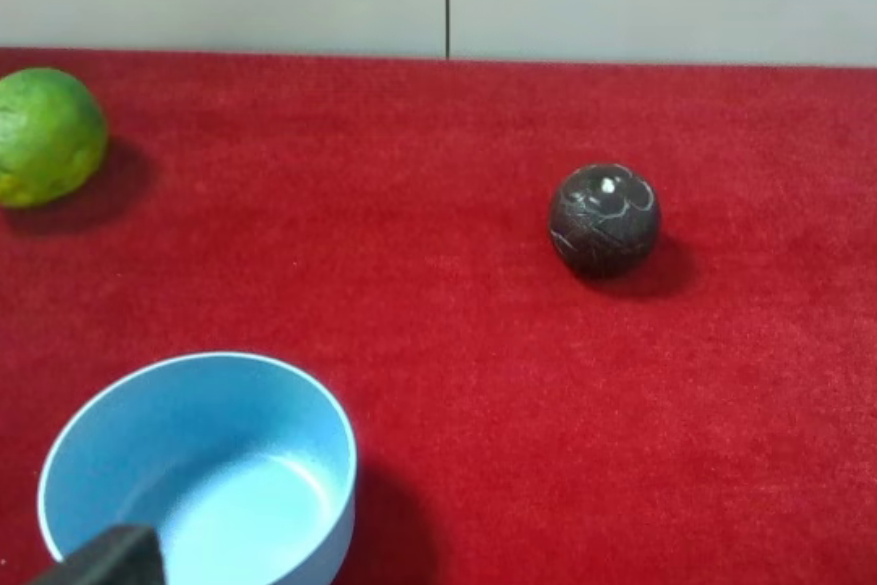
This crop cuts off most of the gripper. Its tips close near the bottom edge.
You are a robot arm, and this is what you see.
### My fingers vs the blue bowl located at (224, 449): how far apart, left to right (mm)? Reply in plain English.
The off-center distance of the blue bowl located at (224, 449) from the gripper centerline is 123 millimetres left.

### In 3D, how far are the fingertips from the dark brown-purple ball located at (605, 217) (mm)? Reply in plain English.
Distance from the claw tips to the dark brown-purple ball located at (605, 217) is estimated at 388 millimetres.

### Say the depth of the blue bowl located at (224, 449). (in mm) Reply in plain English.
Judging by eye, the blue bowl located at (224, 449) is 436 millimetres from the camera.

